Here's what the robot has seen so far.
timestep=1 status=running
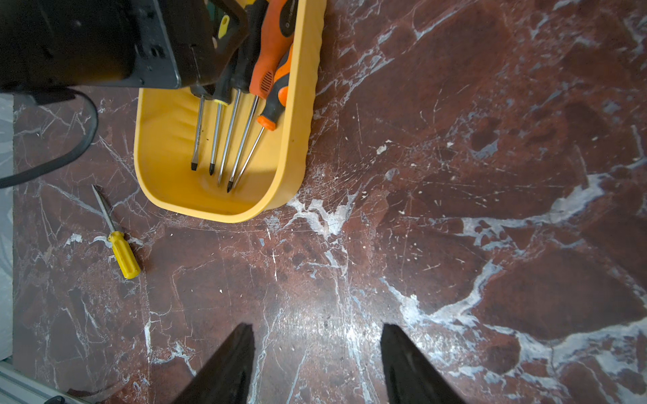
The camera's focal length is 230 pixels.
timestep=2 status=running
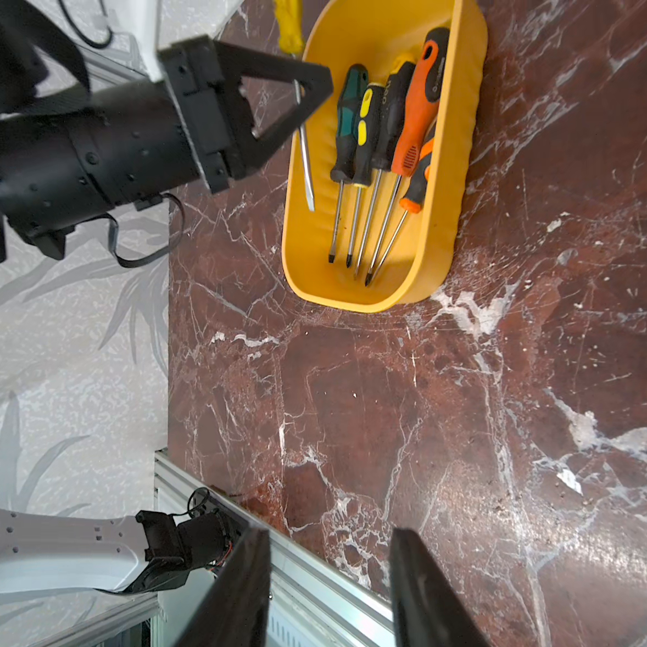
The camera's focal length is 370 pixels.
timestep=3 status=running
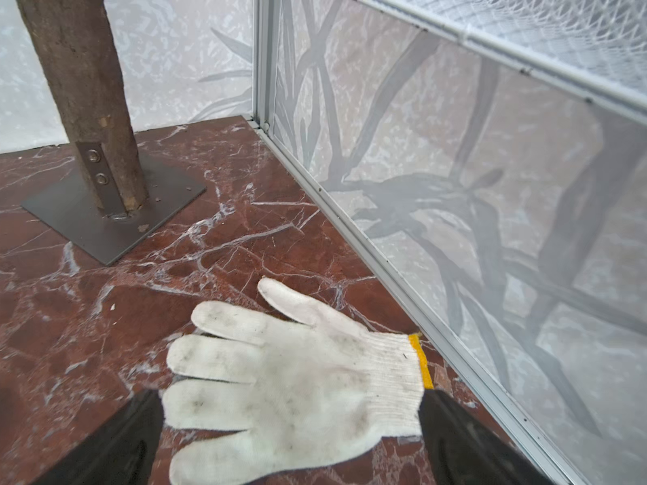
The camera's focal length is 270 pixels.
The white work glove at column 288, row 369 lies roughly 13.4 cm from the fingertips.
